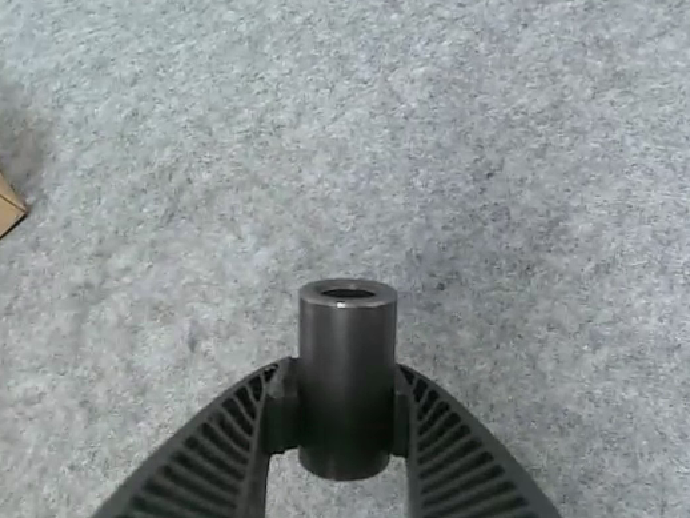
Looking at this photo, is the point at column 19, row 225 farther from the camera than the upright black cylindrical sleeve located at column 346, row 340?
yes

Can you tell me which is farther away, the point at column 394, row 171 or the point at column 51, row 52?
the point at column 51, row 52

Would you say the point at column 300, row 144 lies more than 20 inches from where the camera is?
no

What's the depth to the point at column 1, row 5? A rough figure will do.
around 16 inches

